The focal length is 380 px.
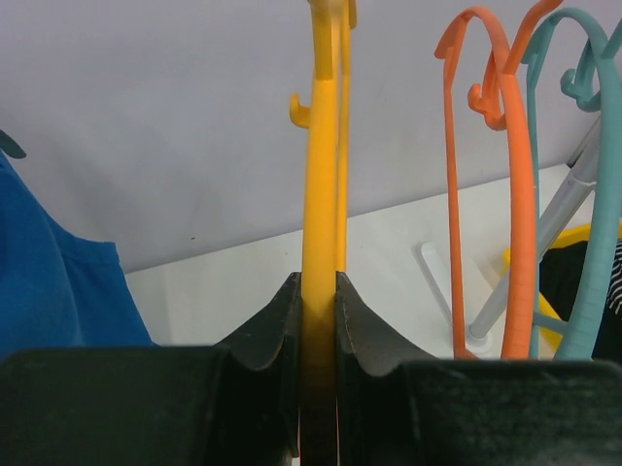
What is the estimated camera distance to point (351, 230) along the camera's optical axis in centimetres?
74.4

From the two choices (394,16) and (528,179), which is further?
(394,16)

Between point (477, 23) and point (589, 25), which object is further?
point (477, 23)

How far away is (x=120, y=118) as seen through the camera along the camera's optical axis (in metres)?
0.48

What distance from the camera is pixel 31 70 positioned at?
409 millimetres

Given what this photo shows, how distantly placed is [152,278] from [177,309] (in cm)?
8.6

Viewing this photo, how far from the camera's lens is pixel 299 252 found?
0.71 m

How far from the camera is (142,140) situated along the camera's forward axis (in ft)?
1.68

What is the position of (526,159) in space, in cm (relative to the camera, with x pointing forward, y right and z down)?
(17.4, 9.7, -3.4)

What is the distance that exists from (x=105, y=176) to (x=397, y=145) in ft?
1.54

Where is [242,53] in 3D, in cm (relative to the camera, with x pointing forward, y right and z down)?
(46.4, -9.0, -22.1)

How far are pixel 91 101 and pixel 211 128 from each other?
0.481 feet

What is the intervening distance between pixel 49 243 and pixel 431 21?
1.681 feet

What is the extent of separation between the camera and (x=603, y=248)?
0.16 metres

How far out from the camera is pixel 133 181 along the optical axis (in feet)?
1.83

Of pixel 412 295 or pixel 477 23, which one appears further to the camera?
pixel 412 295

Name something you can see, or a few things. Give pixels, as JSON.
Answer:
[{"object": "orange hanger", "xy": [520, 194]}]

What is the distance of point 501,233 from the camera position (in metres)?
0.74
